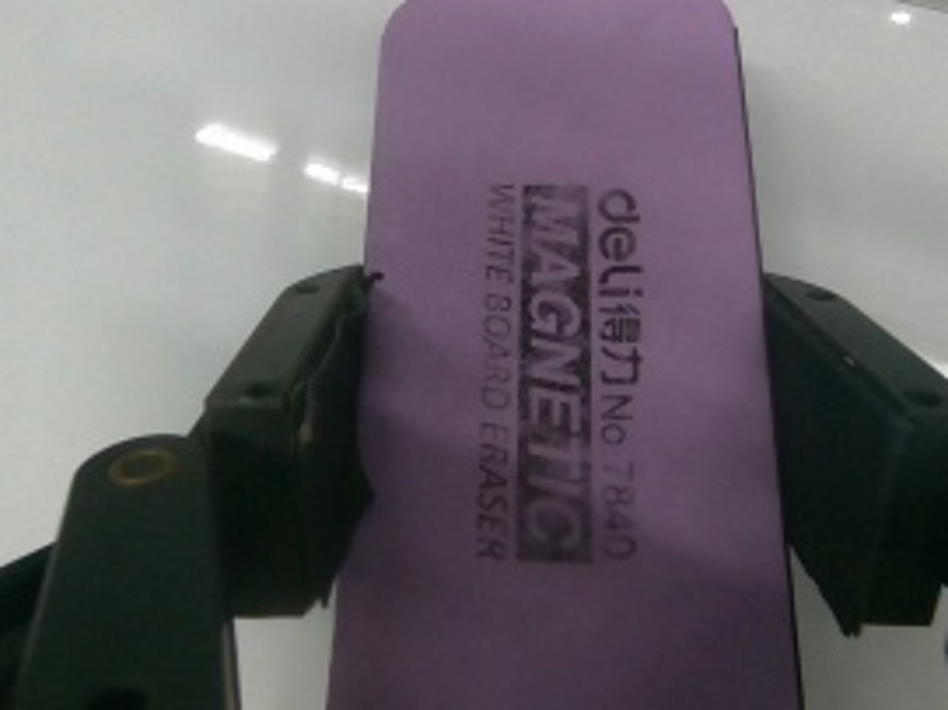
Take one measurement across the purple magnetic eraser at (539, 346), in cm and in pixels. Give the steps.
Physical size: about 4.4 cm
Edges: (369, 346), (764, 346)
Size in pixels = 764 - 369 = 395 px
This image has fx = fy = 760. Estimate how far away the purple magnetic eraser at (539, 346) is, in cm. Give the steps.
Distance = focal length * physical size / size in pixels = 760 * 4.4 / 395 = 8.5 cm
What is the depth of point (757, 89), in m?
0.13
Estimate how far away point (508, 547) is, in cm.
7.9
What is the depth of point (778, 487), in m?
0.08
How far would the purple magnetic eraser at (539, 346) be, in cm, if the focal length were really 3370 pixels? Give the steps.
Distance = focal length * physical size / size in pixels = 3370 * 4.4 / 395 = 37.5 cm
